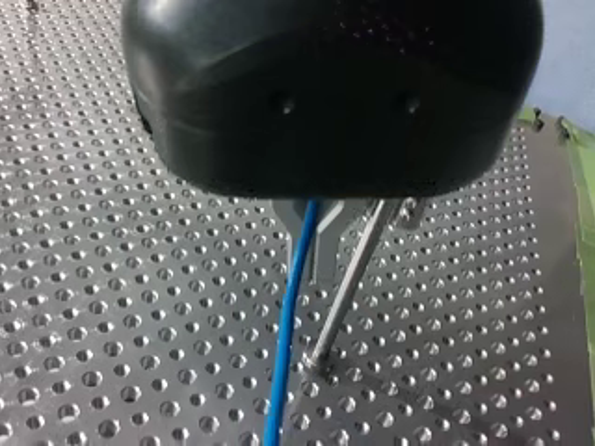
At what distance from the camera does the post at <346, 287> appear? Use metres. Number only.
Answer: 0.267
What's the depth of point <60, 155> in this frame? Use metres. Number only.
Answer: 0.392
At what distance from the camera does point <88, 303> appear? Use metres. Number only.
Answer: 0.297
What depth would a depth sensor at the camera report for point <86, 262>? Use metres. Number only.
Answer: 0.320
Distance of point <564, 394> from the lens? Use metres. Number only.
Answer: 0.330
Distance of point <190, 231> relative to the post at <346, 287>? Use metres. Number only.
Answer: 0.135
